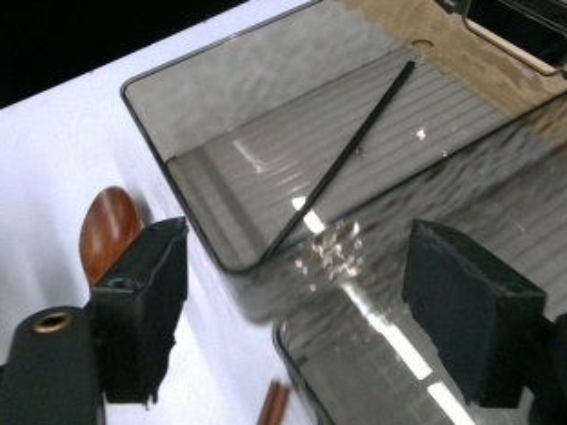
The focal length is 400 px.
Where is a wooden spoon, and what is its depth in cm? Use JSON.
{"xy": [111, 220], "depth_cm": 25.8}
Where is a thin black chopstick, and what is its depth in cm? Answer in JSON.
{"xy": [409, 66], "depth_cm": 32.5}
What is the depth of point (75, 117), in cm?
35.1
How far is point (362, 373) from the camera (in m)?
0.208
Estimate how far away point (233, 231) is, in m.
0.266
